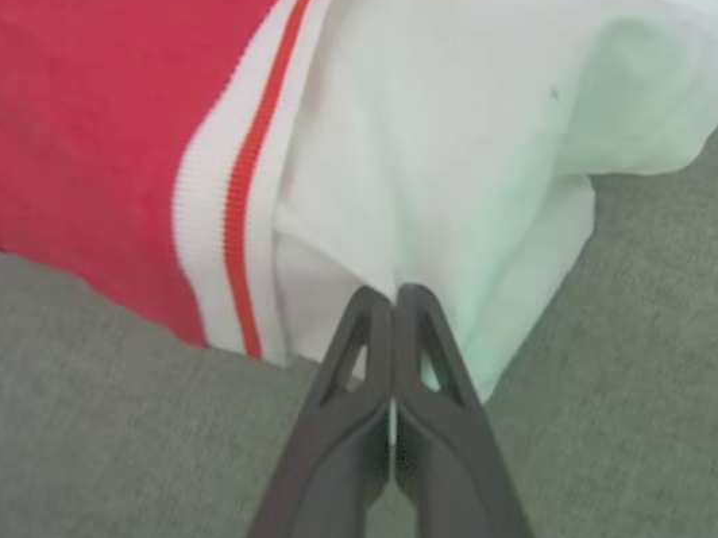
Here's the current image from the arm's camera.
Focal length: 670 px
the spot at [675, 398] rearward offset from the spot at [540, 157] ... 0.05 m
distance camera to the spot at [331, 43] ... 0.12 m
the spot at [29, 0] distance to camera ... 0.15 m
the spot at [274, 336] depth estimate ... 0.12 m
